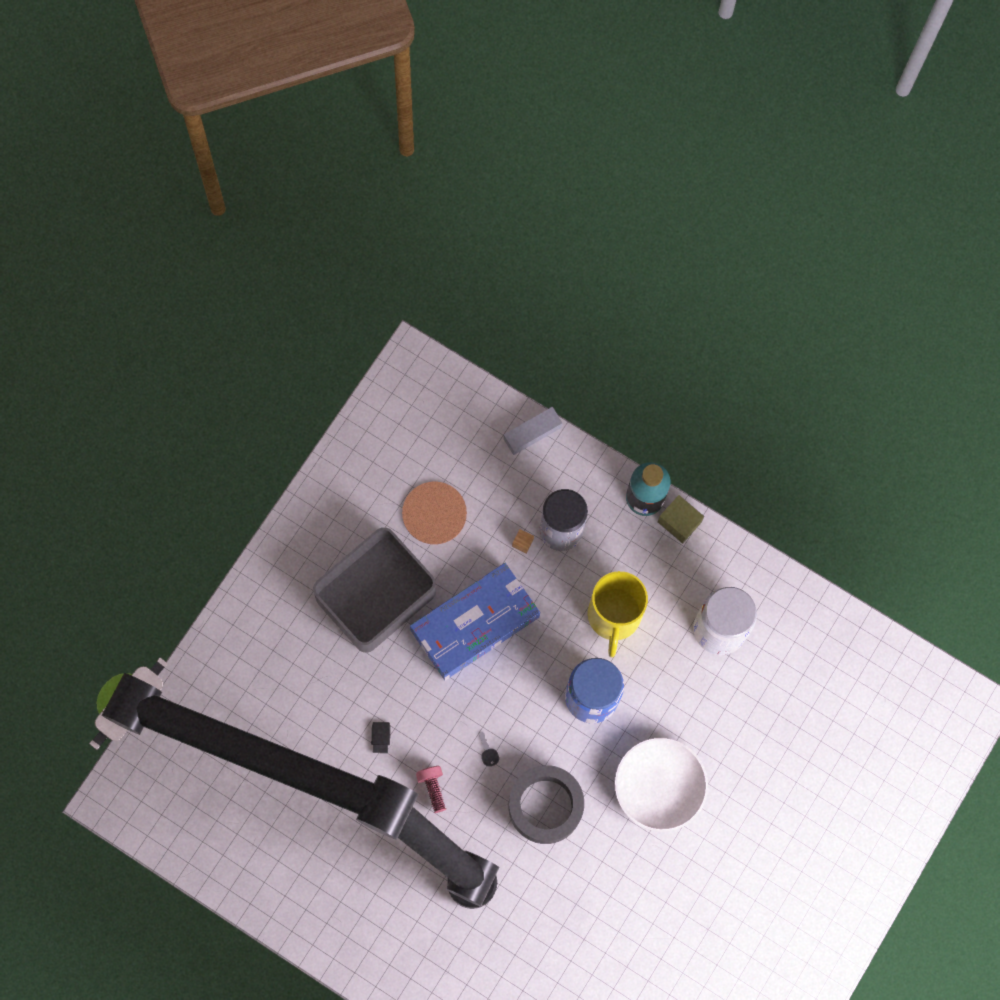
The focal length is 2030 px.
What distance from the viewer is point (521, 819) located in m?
2.922

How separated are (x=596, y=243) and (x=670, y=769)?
1.259 m

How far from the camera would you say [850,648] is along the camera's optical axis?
3047mm

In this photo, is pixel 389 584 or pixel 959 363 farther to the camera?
pixel 959 363

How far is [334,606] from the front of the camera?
3.044m

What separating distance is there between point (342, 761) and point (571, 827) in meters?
0.351

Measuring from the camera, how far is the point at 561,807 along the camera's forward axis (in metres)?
2.976

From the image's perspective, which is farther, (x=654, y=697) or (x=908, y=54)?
(x=908, y=54)

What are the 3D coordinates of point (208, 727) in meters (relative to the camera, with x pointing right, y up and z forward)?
(-0.359, -0.280, 2.506)

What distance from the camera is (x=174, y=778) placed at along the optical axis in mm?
2975

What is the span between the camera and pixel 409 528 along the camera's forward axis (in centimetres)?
307.6

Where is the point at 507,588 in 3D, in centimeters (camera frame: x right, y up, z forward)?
(1.1, -13.1, 301.9)

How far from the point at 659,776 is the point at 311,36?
1409 millimetres

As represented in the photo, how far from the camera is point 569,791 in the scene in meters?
2.946

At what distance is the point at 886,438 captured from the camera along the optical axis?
3792 millimetres

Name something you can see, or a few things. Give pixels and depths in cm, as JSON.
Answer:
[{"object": "block", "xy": [680, 519], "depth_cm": 305.4}, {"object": "plug", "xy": [380, 737], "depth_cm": 298.8}]

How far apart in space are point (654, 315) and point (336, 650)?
3.715ft
